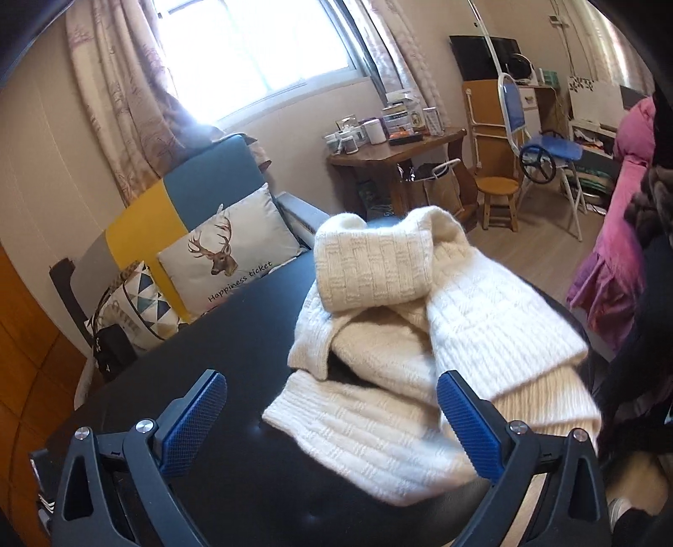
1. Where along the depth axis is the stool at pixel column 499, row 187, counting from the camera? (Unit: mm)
approximately 992 mm
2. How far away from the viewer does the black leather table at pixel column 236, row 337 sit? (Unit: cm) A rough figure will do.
approximately 43 cm
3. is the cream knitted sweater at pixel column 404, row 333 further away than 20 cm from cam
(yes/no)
yes
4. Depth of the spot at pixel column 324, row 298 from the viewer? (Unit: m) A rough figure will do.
approximately 0.28 m
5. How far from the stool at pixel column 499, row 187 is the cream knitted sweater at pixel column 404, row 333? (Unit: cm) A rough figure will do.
approximately 116 cm
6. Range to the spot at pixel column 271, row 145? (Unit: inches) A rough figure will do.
approximately 43 in
